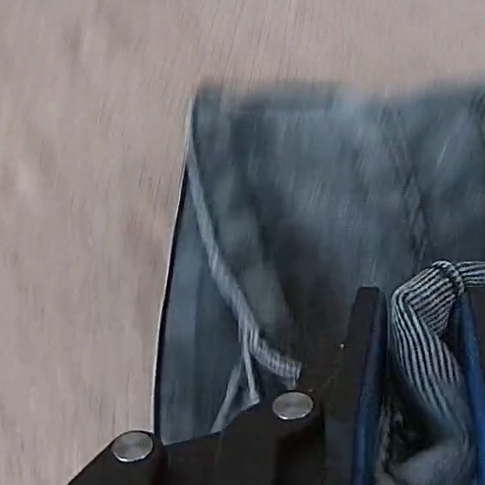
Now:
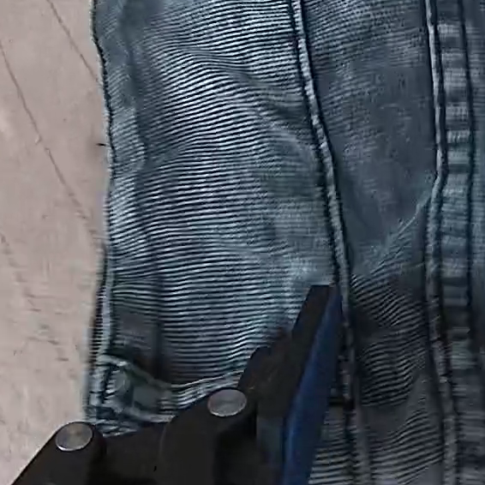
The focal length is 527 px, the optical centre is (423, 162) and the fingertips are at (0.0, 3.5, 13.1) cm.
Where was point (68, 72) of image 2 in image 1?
[100, 148]
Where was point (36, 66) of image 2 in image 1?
[63, 132]
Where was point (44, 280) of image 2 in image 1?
[86, 364]
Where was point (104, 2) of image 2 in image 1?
[209, 119]
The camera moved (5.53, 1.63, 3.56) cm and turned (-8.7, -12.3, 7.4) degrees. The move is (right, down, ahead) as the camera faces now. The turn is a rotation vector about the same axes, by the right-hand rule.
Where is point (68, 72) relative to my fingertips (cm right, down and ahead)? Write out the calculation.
Same point in image 1: (100, 148)
Lens distortion: too large to triangulate
Estimated depth ≈ 18.6 cm
Right of the camera ≈ -15.2 cm
Down from the camera ≈ -3.9 cm
From the fingertips = (right, down, depth) - fingertips = (-15.2, -3.9, 18.6) - (0.0, 3.5, 13.1) = (-15.2, -7.4, 5.5) cm
Between the fingers? no
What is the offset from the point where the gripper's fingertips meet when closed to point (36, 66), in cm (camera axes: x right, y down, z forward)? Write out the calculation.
Same point in image 1: (63, 132)
Lens distortion: too large to triangulate
Estimated depth ≈ 18.7 cm
Right of the camera ≈ -17.4 cm
Down from the camera ≈ -4.3 cm
From the fingertips = (right, down, depth) - fingertips = (-17.4, -4.3, 18.7) - (0.0, 3.5, 13.1) = (-17.4, -7.8, 5.6) cm
Between the fingers? no
